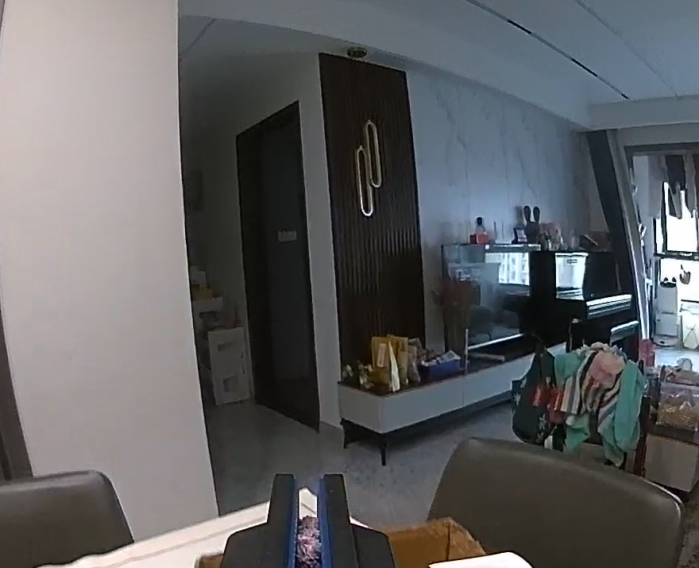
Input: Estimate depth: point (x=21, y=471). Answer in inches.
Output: I'd estimate 45.0 in.
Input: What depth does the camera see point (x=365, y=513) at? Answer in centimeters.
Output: Estimated at 200.6 cm.
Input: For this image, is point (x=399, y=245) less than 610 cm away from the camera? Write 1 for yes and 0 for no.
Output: 1
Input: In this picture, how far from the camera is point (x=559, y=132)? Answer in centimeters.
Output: About 421.5 cm from the camera.
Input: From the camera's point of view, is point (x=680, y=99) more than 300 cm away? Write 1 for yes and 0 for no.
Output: 1
